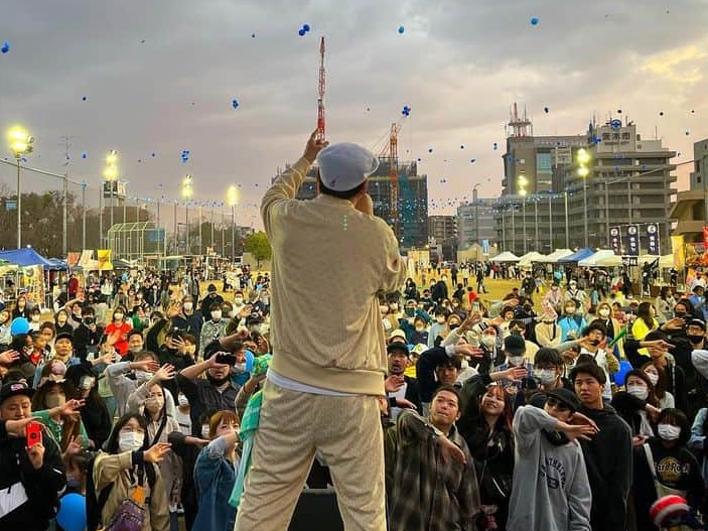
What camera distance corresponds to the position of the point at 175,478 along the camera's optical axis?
431 centimetres

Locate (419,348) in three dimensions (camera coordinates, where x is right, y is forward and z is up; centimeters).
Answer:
(96, 1098, -122)

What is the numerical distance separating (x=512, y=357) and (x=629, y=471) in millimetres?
3074

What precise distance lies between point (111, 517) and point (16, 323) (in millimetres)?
7373

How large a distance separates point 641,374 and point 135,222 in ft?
159

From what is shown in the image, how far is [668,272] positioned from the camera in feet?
123

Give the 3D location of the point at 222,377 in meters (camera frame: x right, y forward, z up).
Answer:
(-1.08, 5.87, -0.91)

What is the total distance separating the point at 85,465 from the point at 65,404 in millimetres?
428

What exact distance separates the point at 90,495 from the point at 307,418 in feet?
8.07

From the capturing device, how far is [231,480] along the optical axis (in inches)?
139

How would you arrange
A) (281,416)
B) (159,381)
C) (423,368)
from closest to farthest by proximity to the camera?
(281,416)
(159,381)
(423,368)

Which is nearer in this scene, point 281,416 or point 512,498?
point 281,416

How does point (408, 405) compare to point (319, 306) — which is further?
point (408, 405)

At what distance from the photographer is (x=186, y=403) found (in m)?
5.73

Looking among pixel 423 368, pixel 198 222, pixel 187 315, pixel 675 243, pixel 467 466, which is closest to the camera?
pixel 467 466

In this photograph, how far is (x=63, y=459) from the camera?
4858 mm

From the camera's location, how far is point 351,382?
257 cm

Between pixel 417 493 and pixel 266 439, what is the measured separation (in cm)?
154

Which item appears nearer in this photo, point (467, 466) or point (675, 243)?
point (467, 466)

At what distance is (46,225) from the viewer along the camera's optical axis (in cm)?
4429

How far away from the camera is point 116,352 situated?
9189mm

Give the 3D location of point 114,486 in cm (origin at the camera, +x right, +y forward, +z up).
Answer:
(-142, 427, -131)

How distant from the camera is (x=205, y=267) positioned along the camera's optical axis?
181 ft
